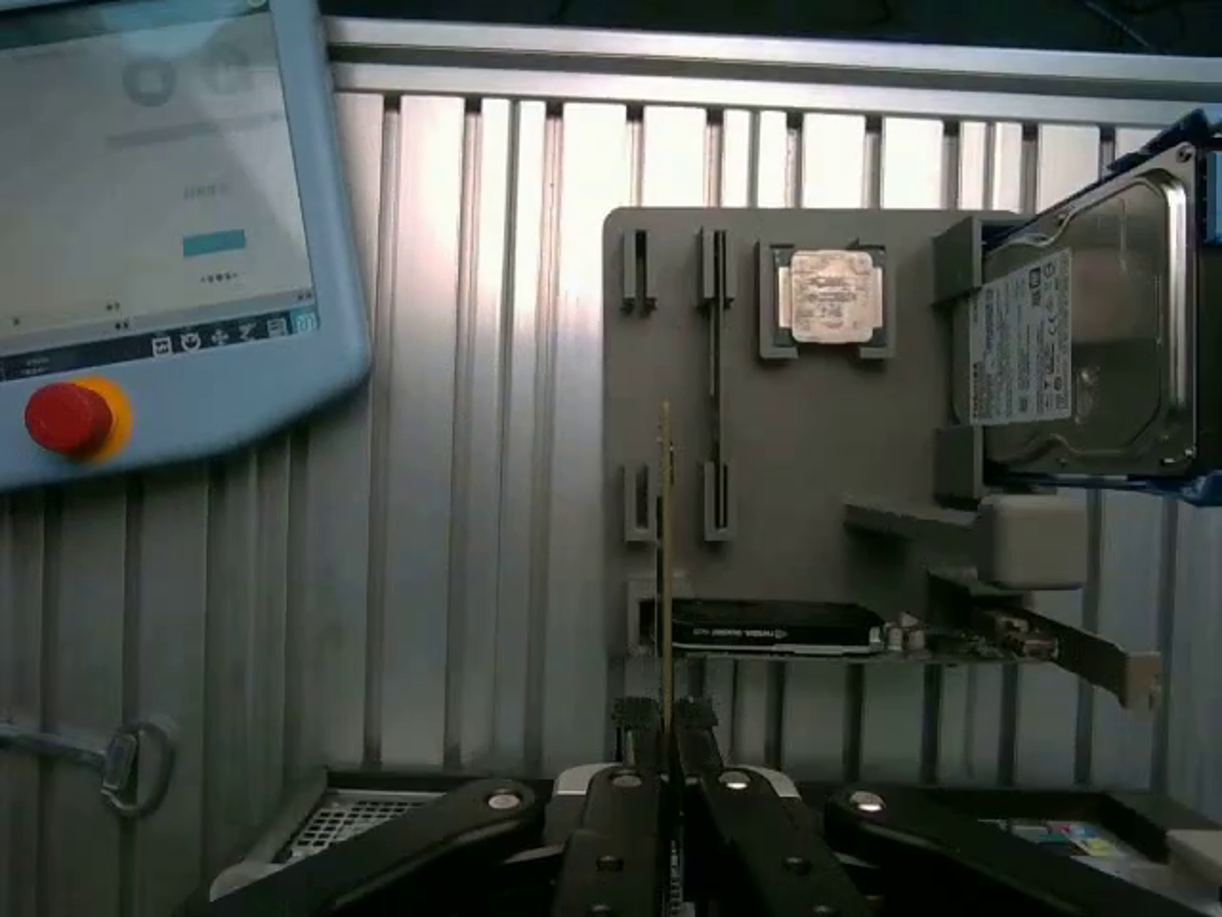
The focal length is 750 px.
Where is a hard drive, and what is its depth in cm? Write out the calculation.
Pixel: (1075, 339)
Edges: (1081, 194), (1088, 475)
Size in pixels = √((1088 − 1081)² + (475 − 194)²) = 281 px
Actual size ≈ 10.1 cm
Depth = focal length × actual size / size in pixels = 750 × 10.1 / 281 = 27.0 cm
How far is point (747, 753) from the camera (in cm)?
37.0
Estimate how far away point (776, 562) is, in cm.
36.3
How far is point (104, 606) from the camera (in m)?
0.362
